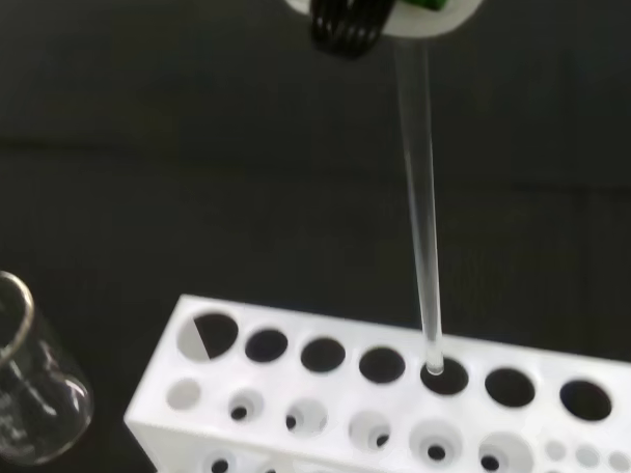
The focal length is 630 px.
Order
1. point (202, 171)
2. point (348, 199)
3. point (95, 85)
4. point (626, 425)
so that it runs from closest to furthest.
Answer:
point (626, 425), point (348, 199), point (202, 171), point (95, 85)

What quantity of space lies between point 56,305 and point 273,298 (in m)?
0.154

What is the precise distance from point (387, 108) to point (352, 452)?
0.366 metres

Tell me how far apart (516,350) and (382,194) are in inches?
8.79

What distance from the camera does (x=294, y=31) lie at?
0.671 m

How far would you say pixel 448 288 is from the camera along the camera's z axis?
429mm

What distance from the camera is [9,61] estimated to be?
2.230 ft

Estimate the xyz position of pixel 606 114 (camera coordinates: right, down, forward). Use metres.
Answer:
(0.243, -0.102, 0.534)

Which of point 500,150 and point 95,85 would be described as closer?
point 500,150

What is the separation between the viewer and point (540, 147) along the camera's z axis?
514 mm

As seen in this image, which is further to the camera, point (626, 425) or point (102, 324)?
point (102, 324)

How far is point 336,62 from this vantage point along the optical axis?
0.624m

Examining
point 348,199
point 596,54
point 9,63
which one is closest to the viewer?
point 348,199

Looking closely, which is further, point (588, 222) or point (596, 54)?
point (596, 54)

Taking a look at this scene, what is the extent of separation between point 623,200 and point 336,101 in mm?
254

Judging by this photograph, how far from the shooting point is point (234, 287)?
0.446 metres

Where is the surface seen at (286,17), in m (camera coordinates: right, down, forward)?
(-0.031, -0.239, 0.692)

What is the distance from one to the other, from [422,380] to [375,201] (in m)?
0.212

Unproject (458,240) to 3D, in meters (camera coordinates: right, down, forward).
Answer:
(0.103, 0.003, 0.458)

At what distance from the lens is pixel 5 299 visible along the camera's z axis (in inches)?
13.56

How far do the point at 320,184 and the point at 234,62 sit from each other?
206mm

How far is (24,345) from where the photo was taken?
319 mm

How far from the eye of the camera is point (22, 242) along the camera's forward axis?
49.5 cm
